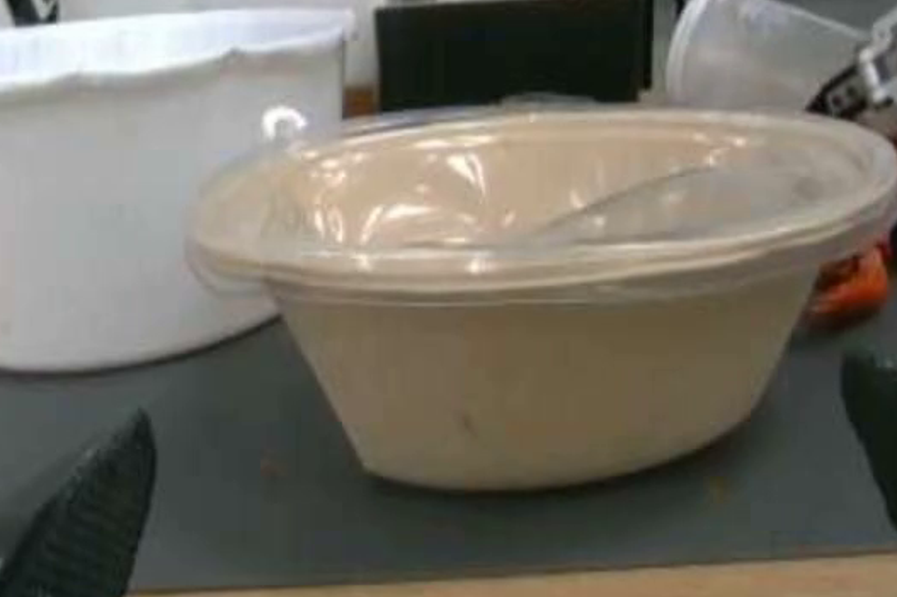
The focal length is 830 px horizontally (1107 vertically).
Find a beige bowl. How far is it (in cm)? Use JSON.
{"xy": [501, 332], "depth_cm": 19.7}
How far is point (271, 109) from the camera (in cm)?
32.0
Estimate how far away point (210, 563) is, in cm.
22.4
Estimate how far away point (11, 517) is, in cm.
9.0
